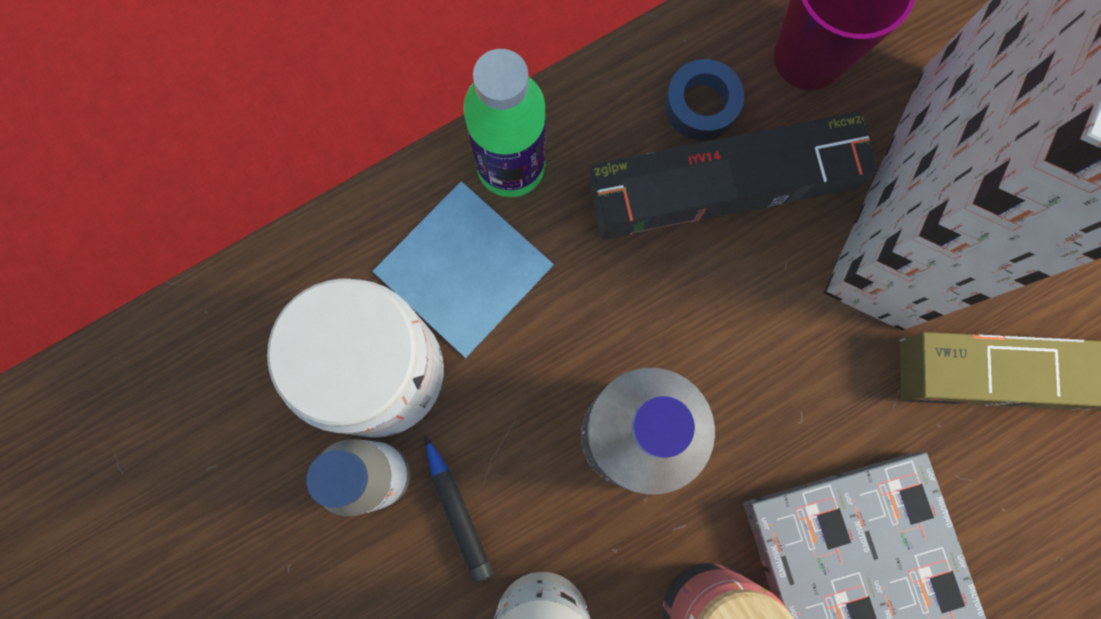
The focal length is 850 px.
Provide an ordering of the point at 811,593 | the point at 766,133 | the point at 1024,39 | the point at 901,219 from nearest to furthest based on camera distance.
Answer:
1. the point at 1024,39
2. the point at 901,219
3. the point at 811,593
4. the point at 766,133

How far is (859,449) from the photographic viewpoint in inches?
22.40

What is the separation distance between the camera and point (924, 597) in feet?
1.734

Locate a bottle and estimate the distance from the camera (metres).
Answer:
(506, 124), 0.486 metres

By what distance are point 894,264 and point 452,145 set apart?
30.7 centimetres

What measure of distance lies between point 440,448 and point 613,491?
0.119m

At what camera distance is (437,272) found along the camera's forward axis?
23.04 inches

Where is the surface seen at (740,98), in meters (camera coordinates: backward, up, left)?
(-0.592, 0.148, -0.133)

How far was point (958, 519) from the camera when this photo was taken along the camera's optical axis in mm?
561

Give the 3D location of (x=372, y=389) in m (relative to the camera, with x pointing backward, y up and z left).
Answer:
(-0.462, -0.044, 0.097)

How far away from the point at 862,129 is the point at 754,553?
292 mm

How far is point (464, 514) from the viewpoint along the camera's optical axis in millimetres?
547

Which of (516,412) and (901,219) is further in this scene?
(516,412)

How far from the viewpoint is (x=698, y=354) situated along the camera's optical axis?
1.901 ft

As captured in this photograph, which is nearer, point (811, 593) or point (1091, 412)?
point (811, 593)

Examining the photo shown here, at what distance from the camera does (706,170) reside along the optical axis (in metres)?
0.563

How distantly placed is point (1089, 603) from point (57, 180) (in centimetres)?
158.3

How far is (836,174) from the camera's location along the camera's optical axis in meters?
0.563
